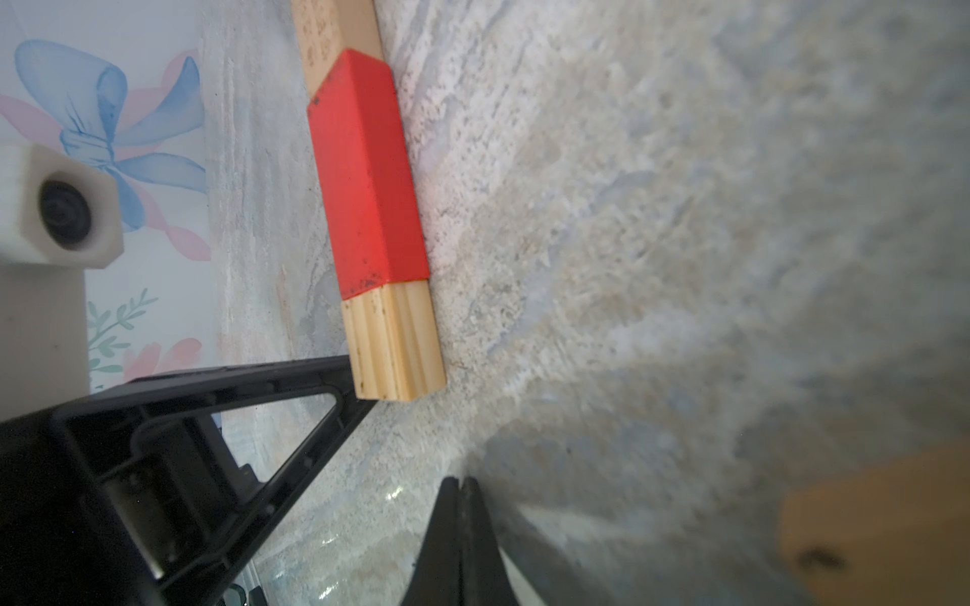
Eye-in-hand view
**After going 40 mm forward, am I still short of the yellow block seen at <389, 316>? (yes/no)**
no

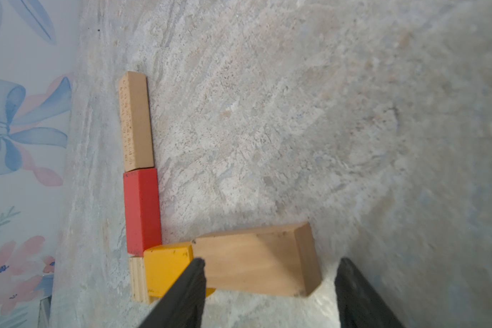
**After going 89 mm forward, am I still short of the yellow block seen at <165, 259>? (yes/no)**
no

